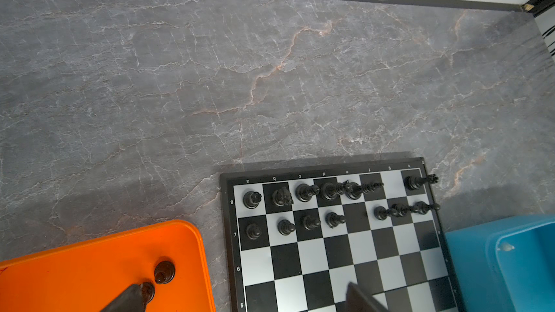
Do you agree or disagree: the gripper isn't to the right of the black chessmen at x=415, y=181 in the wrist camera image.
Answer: agree
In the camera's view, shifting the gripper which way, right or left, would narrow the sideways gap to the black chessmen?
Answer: right
